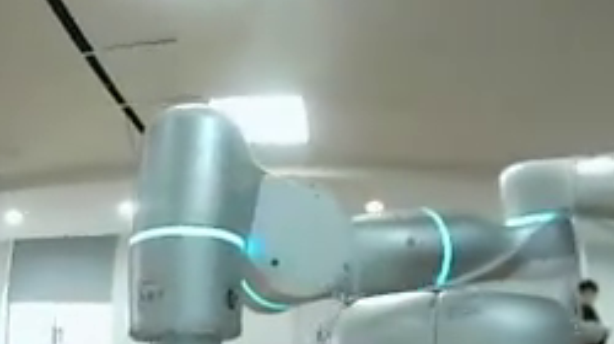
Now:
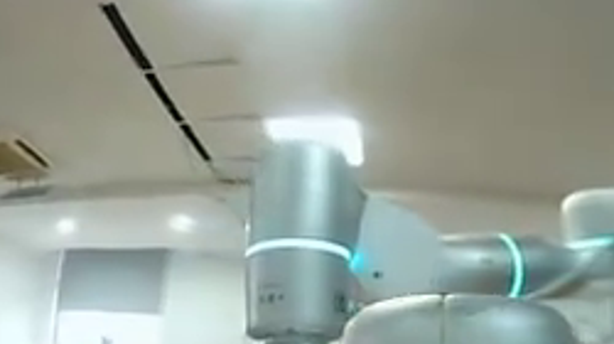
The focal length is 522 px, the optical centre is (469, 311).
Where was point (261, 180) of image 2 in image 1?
[148, 161]
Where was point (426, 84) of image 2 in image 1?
[370, 58]
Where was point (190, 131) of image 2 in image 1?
[132, 113]
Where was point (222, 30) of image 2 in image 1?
[162, 8]
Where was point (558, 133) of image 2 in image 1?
[507, 107]
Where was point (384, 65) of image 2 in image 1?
[327, 39]
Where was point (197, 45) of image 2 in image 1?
[138, 25]
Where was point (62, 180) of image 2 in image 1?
[7, 169]
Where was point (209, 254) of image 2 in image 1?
hidden
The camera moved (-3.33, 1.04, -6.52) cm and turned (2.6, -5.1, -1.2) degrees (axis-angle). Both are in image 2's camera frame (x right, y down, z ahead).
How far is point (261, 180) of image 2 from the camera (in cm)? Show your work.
Match in image 1: (148, 161)
Lens distortion: too large to triangulate
Estimated depth ≈ 44.3 cm
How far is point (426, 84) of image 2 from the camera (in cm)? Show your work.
Match in image 1: (370, 58)
Lens distortion: too large to triangulate
Estimated depth ≈ 266.5 cm
